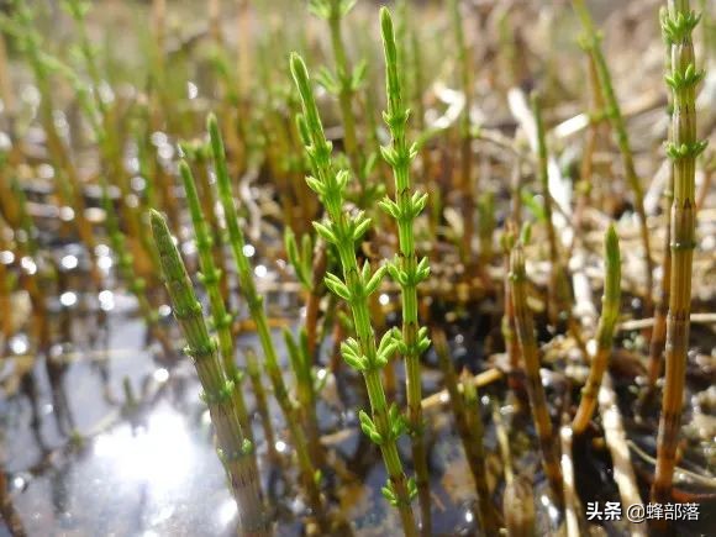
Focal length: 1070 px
est. distance the young green sprout at 406,256 to the thin vertical stalk at 263,319: 0.085 meters
the thin vertical stalk at 263,319 est. width: 0.004 meters
the thin vertical stalk at 263,319 depth: 0.351 meters
